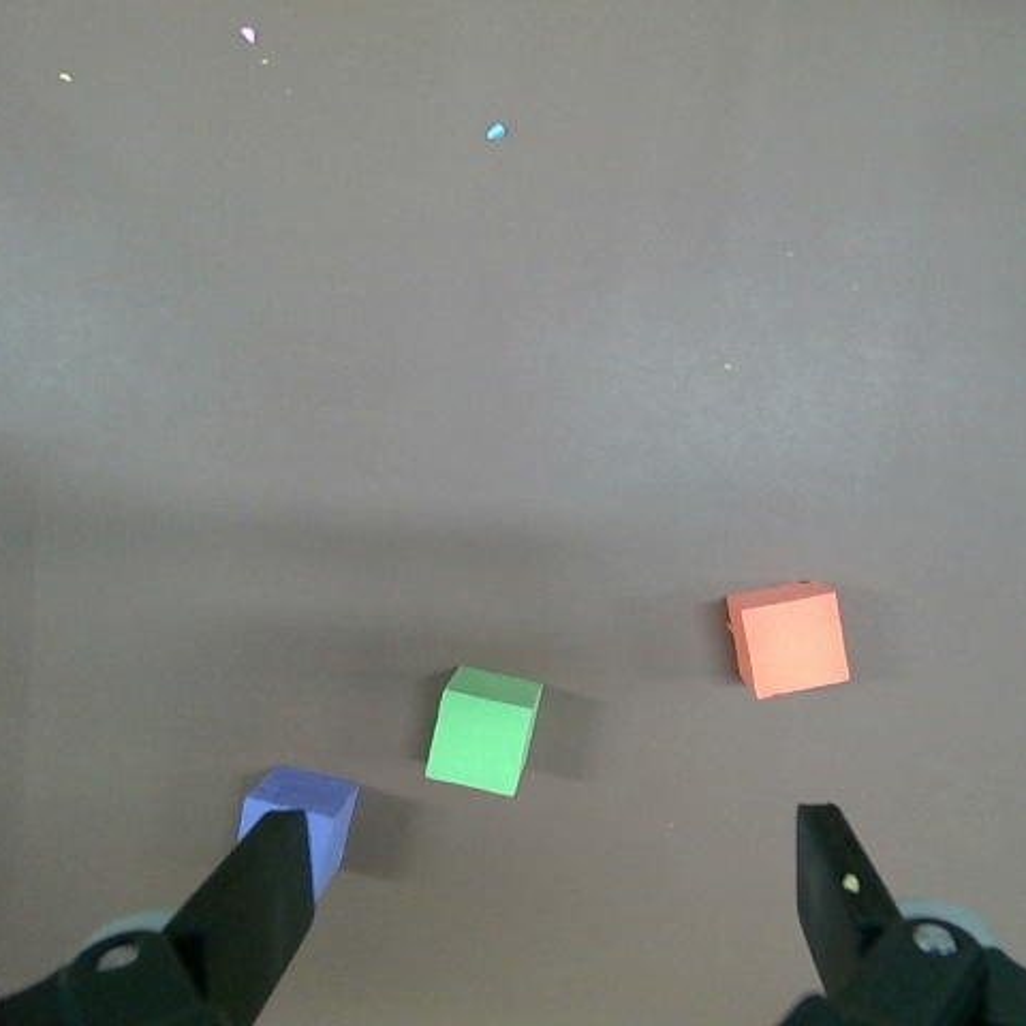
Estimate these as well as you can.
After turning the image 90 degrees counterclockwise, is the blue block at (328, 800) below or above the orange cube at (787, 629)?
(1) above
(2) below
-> 2
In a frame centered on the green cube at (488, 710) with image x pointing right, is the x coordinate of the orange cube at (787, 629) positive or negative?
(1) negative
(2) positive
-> 2
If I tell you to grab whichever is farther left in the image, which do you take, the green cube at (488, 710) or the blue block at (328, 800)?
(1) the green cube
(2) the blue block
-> 2
